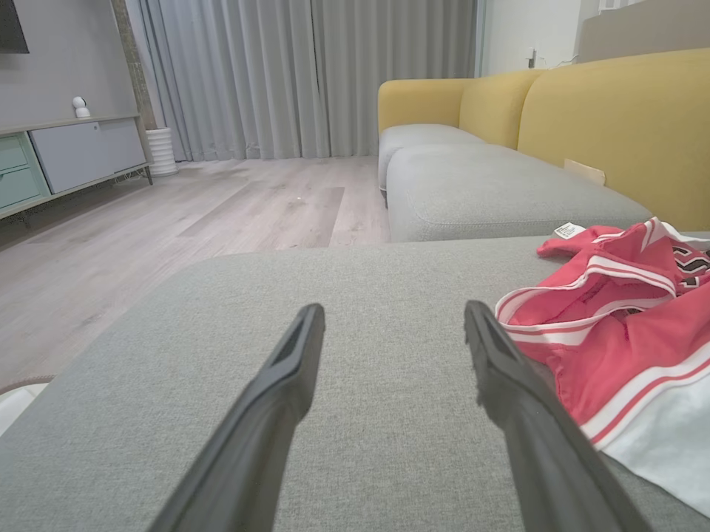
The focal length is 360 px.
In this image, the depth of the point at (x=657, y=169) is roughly 77cm.
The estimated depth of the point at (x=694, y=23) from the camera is 98cm.
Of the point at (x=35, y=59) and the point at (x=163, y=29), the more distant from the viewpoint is the point at (x=163, y=29).
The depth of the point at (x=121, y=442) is 25cm.
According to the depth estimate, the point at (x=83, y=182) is 223cm from the camera.
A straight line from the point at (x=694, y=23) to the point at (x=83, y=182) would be 289cm long.
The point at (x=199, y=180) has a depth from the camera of 300cm.
